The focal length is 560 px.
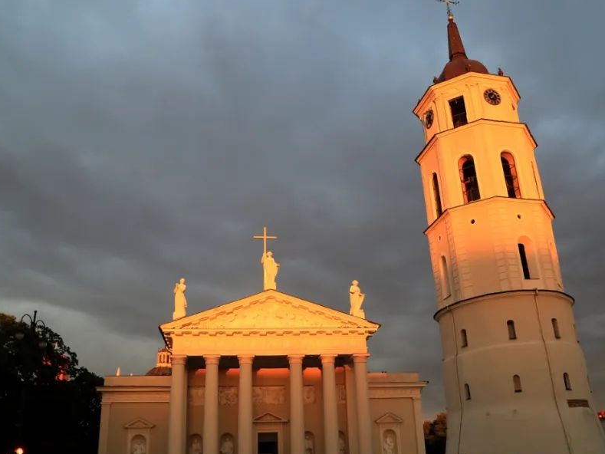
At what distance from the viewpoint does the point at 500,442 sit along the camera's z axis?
24.9 m

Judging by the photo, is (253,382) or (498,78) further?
(253,382)

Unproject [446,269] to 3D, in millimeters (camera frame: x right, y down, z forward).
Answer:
(8071, 2385, 31071)

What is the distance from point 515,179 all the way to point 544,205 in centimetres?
212

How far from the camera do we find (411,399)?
4054cm

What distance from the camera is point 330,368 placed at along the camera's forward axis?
35536 mm

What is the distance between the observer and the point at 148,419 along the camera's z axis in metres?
38.3

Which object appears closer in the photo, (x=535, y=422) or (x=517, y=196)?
(x=535, y=422)

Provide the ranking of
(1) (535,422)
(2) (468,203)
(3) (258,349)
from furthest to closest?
(3) (258,349) > (2) (468,203) > (1) (535,422)

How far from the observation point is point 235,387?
3876cm

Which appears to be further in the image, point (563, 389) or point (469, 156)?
point (469, 156)

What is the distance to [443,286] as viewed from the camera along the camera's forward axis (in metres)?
31.1

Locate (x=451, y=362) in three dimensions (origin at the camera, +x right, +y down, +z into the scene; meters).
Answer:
(7.81, 7.11, 29.08)

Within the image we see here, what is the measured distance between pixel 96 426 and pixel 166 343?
910 inches

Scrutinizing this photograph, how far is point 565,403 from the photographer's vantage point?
24945mm

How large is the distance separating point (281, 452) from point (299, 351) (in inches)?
291

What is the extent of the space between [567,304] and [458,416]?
7.93 metres

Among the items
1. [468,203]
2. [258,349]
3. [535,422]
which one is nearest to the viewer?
[535,422]

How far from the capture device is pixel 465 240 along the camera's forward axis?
2947 centimetres

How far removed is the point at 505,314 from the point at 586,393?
5.06 m

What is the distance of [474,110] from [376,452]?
77.5 ft

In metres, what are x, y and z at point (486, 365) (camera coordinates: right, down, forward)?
(8.86, 6.66, 26.64)

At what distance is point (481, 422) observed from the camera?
26.0m
